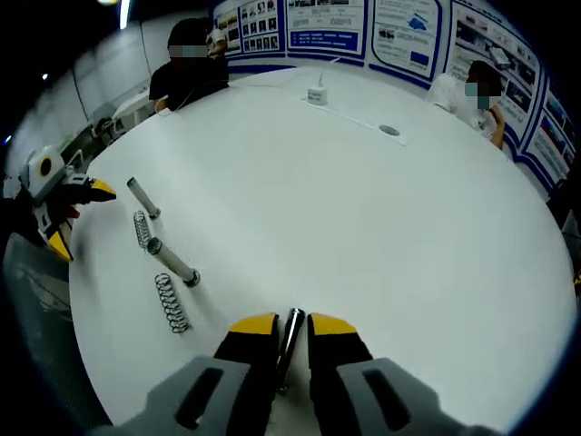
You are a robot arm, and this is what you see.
How far is the surface at (295, 72) from the fallen pin at (289, 347)? Use cm. Tell me briefly.
~93.3 centimetres
camera to the fallen pin at (289, 347) distance pls
Use cm. Answer in a sentence.
The depth is 10.7 centimetres.
Now determine: the surface at (428, 153) or the surface at (349, 309), which is farther from the camera? Answer in a sentence.
My answer is the surface at (428, 153).
Is the surface at (237, 285) more distant from the camera than 30 centimetres?
No
How distant is the surface at (428, 153) from the surface at (349, 309)? Use cm. Tell me briefly.
About 30.0 centimetres, straight-line.
